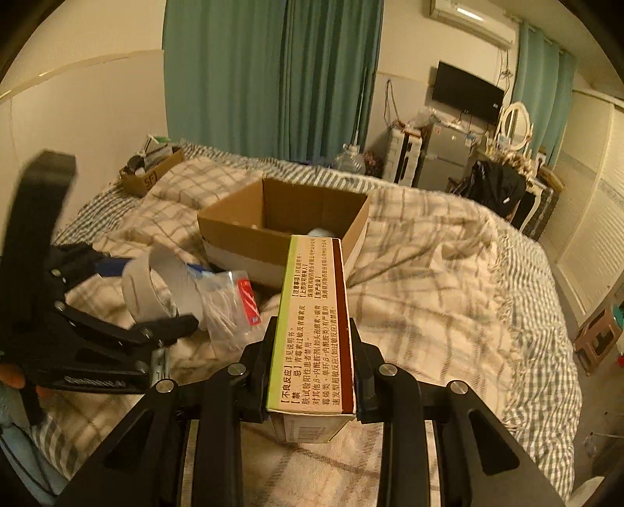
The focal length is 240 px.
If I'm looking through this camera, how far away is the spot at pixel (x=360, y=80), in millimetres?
1792mm
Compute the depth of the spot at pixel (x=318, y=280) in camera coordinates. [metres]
0.113m
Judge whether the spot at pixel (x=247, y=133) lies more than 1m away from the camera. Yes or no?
Yes
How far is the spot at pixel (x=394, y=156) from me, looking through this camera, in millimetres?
1788mm
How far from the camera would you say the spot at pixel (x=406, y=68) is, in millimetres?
1549mm
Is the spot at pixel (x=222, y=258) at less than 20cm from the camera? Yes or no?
No
